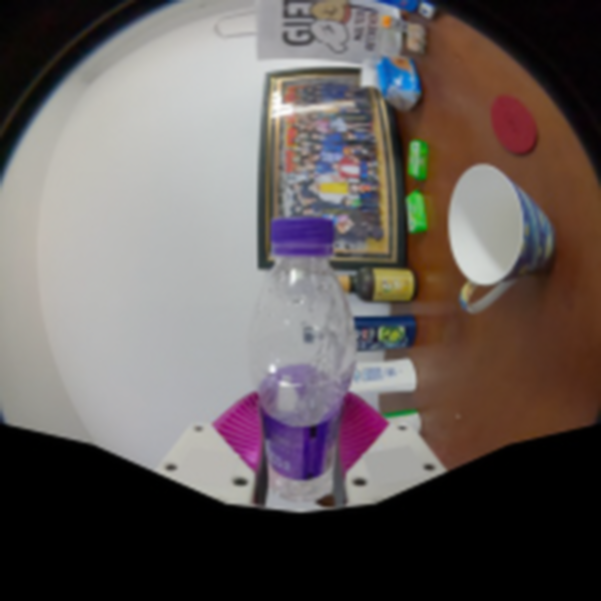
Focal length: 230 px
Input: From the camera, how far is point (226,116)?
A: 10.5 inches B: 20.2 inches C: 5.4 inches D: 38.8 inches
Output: B
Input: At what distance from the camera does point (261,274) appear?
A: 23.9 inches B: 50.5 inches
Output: A
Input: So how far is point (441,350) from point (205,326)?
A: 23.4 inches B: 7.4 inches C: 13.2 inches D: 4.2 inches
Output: A
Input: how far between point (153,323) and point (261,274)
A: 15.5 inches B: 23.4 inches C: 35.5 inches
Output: A
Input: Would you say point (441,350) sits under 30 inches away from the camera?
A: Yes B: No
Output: A
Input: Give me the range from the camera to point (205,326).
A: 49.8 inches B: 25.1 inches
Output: B
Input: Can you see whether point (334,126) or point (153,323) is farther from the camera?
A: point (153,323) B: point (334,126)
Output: A
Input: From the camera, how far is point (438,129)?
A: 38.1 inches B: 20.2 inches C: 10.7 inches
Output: C
